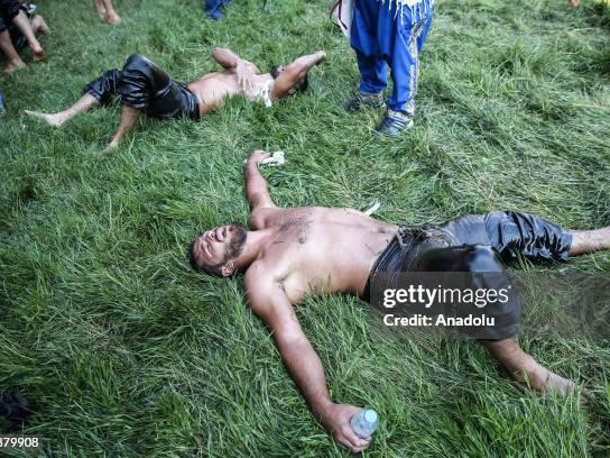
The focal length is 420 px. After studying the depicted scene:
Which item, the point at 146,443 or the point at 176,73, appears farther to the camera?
the point at 176,73

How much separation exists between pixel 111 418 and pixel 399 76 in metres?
2.75

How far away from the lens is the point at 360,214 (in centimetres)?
231

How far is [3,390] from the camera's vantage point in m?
1.82

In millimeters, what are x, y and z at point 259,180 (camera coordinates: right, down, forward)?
(-304, -327, 2833)

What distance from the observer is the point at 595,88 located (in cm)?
339

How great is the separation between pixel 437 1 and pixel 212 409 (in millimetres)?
5241

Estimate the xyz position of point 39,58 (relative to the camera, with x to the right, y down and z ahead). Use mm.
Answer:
(-3151, -2020, 5049)

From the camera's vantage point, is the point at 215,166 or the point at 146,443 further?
the point at 215,166

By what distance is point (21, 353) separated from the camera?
1.95 m

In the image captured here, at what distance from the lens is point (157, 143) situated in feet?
10.9

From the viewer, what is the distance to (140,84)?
3.23 meters

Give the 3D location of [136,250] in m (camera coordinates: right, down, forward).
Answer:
(-0.99, 0.13, 2.49)

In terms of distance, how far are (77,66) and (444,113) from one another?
3.96 metres

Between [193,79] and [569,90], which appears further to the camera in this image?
[193,79]

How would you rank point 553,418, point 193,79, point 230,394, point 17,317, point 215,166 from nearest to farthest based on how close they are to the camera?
point 553,418
point 230,394
point 17,317
point 215,166
point 193,79

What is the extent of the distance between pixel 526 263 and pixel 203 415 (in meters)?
1.72

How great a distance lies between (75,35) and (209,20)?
183cm

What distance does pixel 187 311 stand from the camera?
2.07m

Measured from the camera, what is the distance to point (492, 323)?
1.60 meters

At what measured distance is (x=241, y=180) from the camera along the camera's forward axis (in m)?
2.98

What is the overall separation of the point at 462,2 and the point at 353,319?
180 inches

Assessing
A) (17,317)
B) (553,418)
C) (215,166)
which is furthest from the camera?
(215,166)
